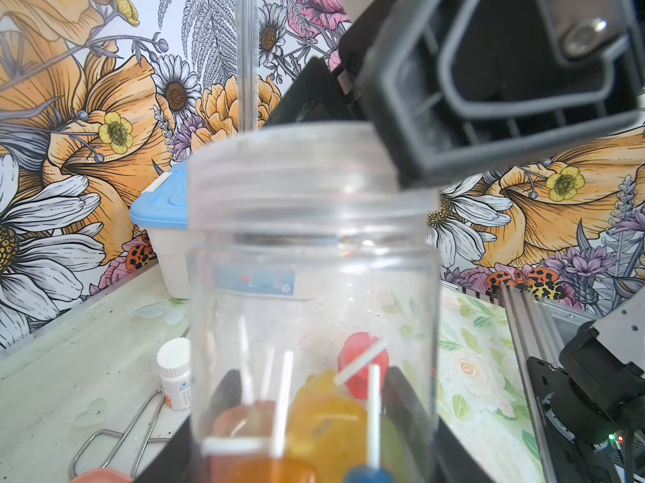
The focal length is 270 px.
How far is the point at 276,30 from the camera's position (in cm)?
63.9

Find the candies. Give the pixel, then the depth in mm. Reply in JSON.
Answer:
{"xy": [325, 414], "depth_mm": 57}

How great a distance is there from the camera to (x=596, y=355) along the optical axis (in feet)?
1.10

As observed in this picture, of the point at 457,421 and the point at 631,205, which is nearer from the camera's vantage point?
the point at 457,421

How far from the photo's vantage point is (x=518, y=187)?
585mm

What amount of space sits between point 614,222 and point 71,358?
972 mm

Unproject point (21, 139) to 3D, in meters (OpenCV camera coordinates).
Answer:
(-0.419, -0.134, 0.360)

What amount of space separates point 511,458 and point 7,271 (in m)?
0.75

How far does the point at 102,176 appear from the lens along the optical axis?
18.53 inches

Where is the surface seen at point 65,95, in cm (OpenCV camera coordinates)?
(-38.6, -20.6, 38.9)

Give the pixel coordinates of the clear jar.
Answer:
(313, 302)

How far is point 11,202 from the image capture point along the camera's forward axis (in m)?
0.37

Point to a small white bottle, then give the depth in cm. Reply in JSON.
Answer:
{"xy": [175, 372], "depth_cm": 32.5}

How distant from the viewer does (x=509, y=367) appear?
483 mm

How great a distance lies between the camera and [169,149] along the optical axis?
1.893 ft

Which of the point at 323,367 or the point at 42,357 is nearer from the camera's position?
the point at 323,367

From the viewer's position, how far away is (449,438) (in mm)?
65

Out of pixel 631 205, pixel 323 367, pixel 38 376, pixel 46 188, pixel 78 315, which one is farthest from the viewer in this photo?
pixel 631 205

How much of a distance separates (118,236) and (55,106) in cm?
23.1

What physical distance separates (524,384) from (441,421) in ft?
1.72
